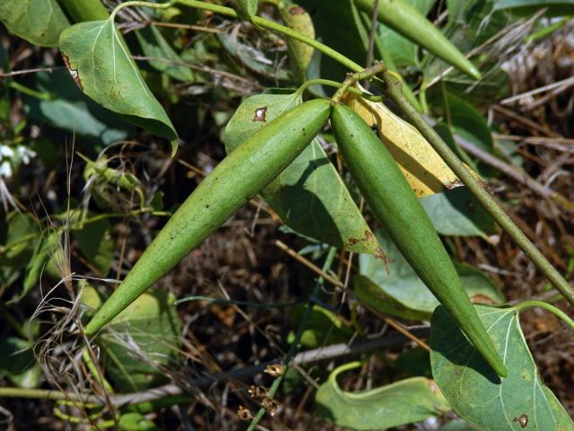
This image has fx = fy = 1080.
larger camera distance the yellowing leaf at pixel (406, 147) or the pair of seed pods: the yellowing leaf
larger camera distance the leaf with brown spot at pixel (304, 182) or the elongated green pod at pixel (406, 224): the leaf with brown spot
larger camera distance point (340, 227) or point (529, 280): point (529, 280)
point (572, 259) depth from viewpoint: 49.6 cm
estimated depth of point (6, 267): 45.3 cm
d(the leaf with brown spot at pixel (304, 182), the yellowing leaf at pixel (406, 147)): 3.4 cm
